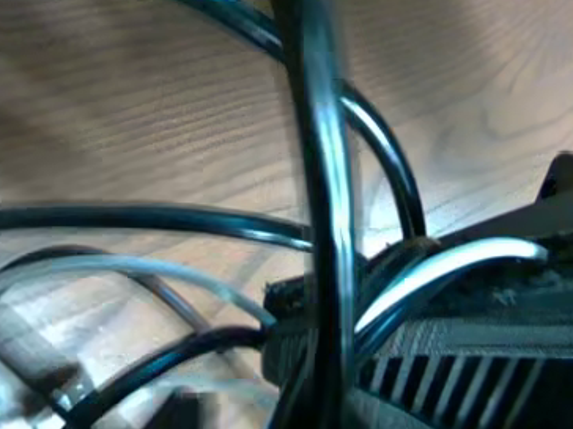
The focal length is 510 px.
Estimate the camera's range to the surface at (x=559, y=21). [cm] 52.9
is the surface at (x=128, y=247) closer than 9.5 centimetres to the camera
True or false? false
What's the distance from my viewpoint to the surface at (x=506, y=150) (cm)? 47.3
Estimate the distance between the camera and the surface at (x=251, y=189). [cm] 24.5
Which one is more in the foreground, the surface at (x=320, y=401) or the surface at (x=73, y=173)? surface at (x=320, y=401)
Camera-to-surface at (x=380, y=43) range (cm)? 30.8
